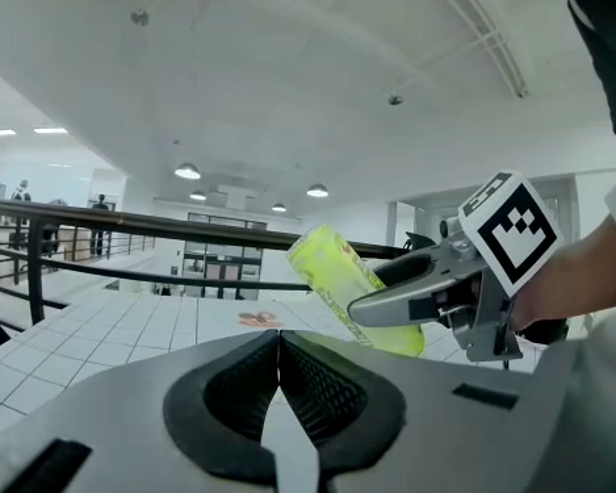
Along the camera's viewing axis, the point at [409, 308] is 16 cm out.
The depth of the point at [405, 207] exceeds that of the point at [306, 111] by 181 cm.
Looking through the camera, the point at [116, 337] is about 26 cm away.
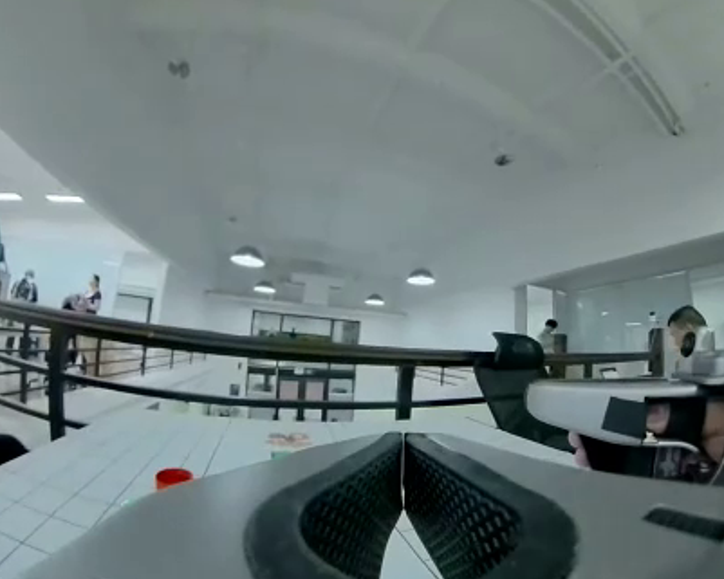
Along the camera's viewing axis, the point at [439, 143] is 314 cm out.
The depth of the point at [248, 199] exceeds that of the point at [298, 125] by 138 cm.
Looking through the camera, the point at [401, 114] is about 282 cm away.
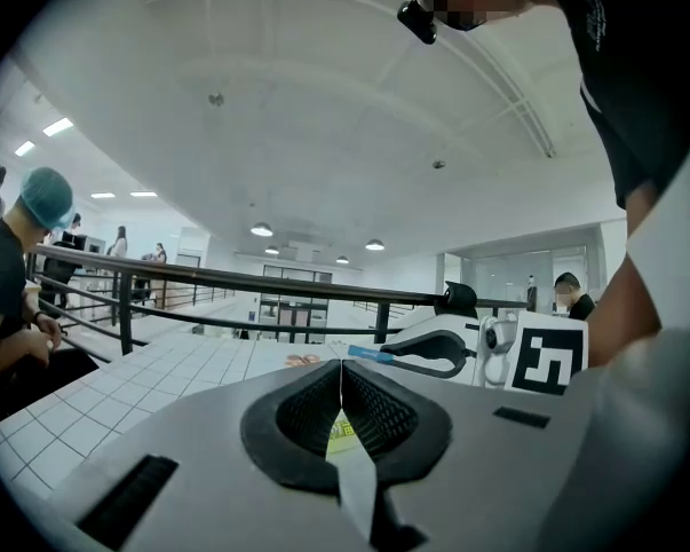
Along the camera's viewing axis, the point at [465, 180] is 302 cm out.
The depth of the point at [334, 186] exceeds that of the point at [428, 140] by 152 cm.
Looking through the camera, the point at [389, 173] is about 330 cm away.
